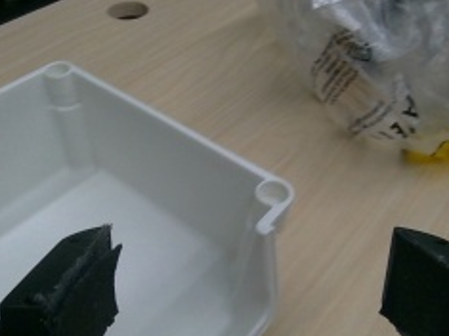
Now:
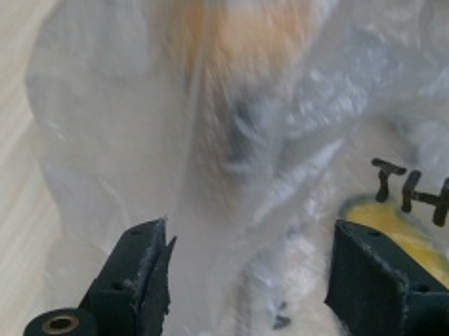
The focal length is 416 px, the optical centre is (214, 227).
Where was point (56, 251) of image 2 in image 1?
[227, 102]
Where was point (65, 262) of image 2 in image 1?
[232, 108]
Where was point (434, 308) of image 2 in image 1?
on the gripper
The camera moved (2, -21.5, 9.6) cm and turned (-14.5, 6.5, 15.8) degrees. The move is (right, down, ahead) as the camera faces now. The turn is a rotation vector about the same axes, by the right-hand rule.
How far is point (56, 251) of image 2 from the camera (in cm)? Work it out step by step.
Same point in image 1: (227, 102)
Lens distortion: small
Corrected for the turn = (227, 102) rotated by (14.5, -6.5, -15.8) degrees = (124, -17)
Parallax in y = -17 - 251 = -268 px
Pixels from centre = -17 - 227 = -244 px
Depth = (focal length * move down - pixels from centre * move ahead) / parallax = (416 * (-21.5) - (-244) * 9.6) / (-268) = (-8944 - (-2342.4)) / (-268) = -6601.6 / (-268) = 24.6 cm
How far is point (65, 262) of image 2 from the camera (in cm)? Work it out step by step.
Same point in image 1: (232, 108)
Lens distortion: small
Corrected for the turn = (232, 108) rotated by (14.5, -6.5, -15.8) degrees = (132, -11)
Parallax in y = -11 - 262 = -273 px
Pixels from centre = -11 - 227 = -238 px
Depth = (focal length * move down - pixels from centre * move ahead) / parallax = (416 * (-21.5) - (-238) * 9.6) / (-273) = (-8944 - (-2284.8)) / (-273) = -6659.2 / (-273) = 24.4 cm
